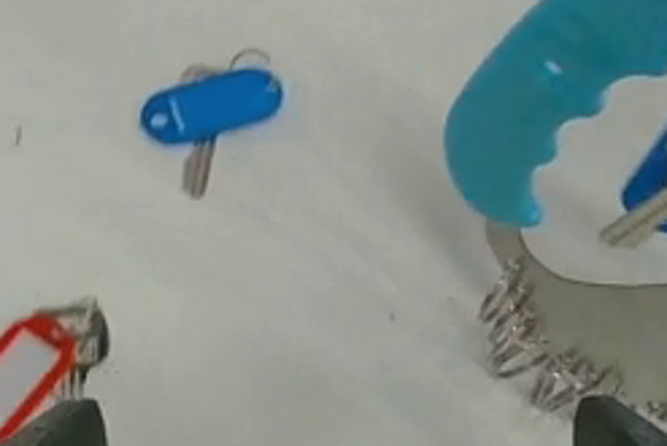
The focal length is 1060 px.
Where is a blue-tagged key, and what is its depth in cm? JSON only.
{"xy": [217, 104], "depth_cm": 35.4}
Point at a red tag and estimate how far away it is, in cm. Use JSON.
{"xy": [14, 379], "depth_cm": 30.2}
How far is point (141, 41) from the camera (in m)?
0.37
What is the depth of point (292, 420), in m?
0.31
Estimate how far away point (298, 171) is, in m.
0.35
